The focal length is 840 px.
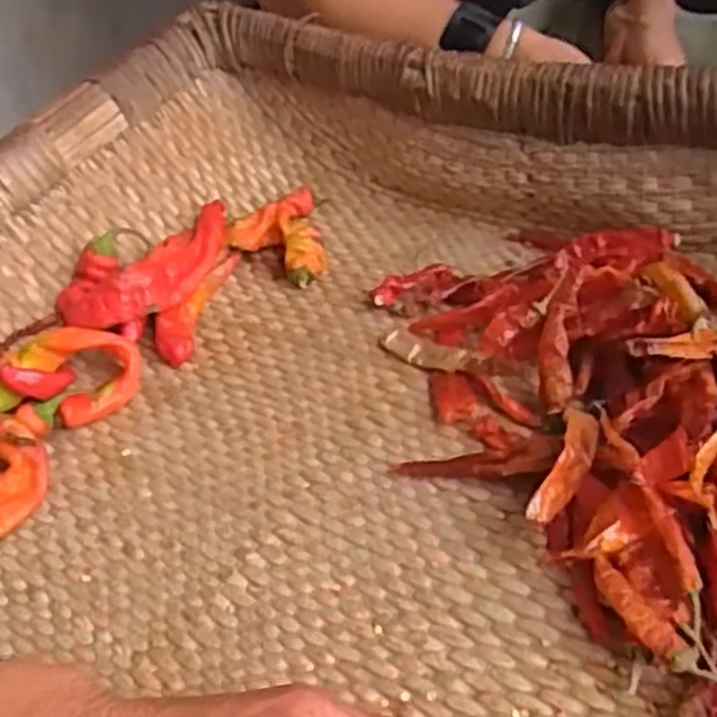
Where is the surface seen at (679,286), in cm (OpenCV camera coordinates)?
(15.6, -3.5, 41.0)

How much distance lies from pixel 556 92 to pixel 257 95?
245mm

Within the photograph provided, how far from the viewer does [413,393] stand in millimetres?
452

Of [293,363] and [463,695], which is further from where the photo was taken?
[293,363]

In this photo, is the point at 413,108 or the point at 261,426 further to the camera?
the point at 413,108

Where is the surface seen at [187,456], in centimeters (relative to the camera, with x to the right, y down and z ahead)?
(-9.1, 5.2, 44.2)

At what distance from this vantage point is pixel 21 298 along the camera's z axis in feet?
1.700

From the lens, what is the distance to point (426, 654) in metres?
0.336

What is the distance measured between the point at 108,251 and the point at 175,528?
209 millimetres

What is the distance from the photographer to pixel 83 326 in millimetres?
491

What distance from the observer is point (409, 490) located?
40.3 cm

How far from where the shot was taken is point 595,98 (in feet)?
1.578

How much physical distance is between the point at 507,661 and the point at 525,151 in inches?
12.49

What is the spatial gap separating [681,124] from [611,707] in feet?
1.018

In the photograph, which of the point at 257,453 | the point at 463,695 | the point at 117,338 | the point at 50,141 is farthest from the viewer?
the point at 50,141

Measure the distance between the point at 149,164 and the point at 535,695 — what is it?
43.1 cm

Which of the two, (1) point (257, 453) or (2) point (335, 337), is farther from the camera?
(2) point (335, 337)

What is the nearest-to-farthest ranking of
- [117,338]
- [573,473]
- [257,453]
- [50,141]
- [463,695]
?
[463,695] < [573,473] < [257,453] < [117,338] < [50,141]

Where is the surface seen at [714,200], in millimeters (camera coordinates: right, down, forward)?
(207, -92, 490)

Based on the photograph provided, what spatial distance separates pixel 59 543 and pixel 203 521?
7.2 cm

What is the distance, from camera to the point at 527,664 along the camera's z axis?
32.9 centimetres

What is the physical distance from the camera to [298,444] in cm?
43.9

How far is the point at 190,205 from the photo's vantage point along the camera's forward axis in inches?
23.18
